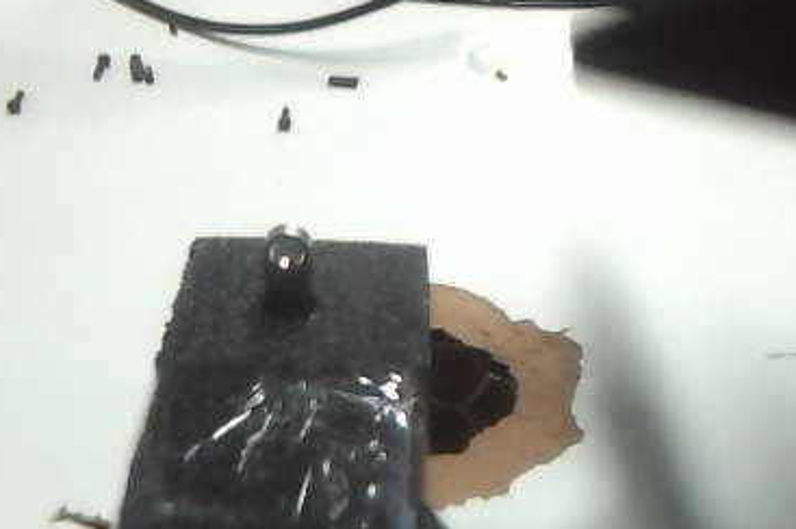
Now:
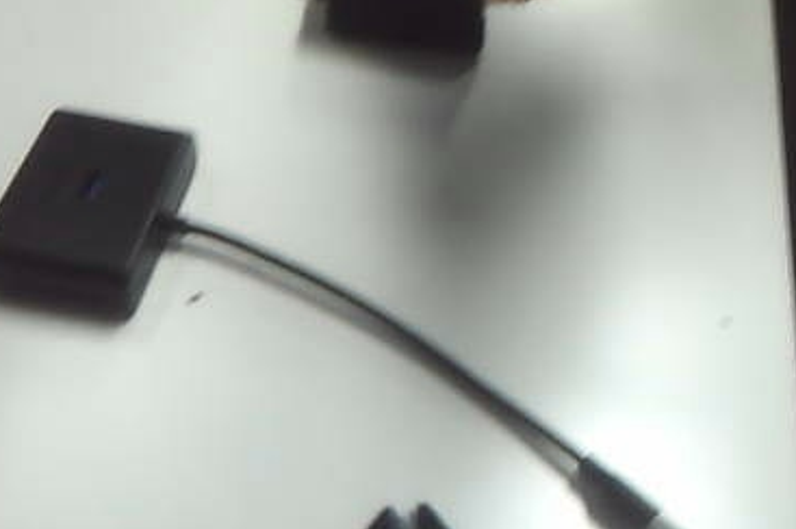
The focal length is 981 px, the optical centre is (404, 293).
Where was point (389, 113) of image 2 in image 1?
out of view
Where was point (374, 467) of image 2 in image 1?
out of view
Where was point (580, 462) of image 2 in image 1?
out of view
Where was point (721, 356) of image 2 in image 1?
out of view
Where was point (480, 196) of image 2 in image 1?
out of view
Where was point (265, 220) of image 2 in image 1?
out of view
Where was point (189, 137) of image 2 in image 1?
out of view
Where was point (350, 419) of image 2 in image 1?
out of view
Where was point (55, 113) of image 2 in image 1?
out of view
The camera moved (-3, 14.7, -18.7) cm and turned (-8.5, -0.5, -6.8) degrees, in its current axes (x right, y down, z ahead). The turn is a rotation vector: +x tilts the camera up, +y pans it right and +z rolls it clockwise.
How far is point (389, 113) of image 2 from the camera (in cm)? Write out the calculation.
Match in image 1: out of view, so can't triangulate
Depth ≈ 39.1 cm
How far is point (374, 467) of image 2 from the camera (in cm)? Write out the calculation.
Match in image 1: out of view, so can't triangulate
Depth ≈ 29.6 cm
